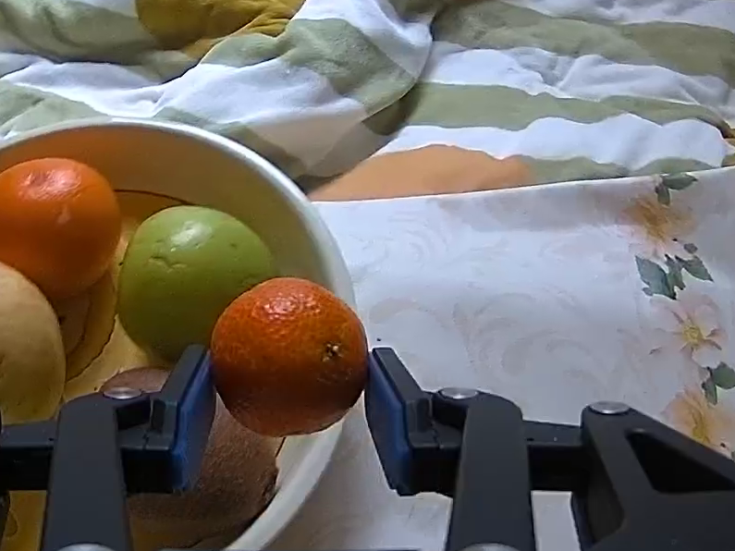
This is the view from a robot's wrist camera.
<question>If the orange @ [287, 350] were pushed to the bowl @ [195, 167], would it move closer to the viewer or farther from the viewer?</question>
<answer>farther</answer>
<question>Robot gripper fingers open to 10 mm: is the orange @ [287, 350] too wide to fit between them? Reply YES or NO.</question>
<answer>YES</answer>
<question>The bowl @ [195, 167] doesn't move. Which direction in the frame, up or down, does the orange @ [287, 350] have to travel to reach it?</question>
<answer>up</answer>
